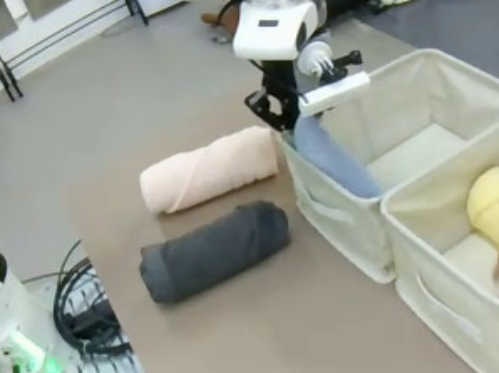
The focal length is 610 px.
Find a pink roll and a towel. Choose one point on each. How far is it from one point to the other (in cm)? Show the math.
Pink roll: pixel (188, 179), depth ≈ 90.9 cm
Towel: pixel (193, 263), depth ≈ 78.3 cm
Offset across the image ≈ 13.5 cm
Depth offset = 90.9 - 78.3 = 12.6 cm
Straight-line distance = √(offset across the image² + depth offset²) = √(13.5² + 12.6²) = 18.5 cm
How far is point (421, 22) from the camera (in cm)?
296.7
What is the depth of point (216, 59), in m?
3.212
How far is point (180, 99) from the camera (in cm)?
300.0
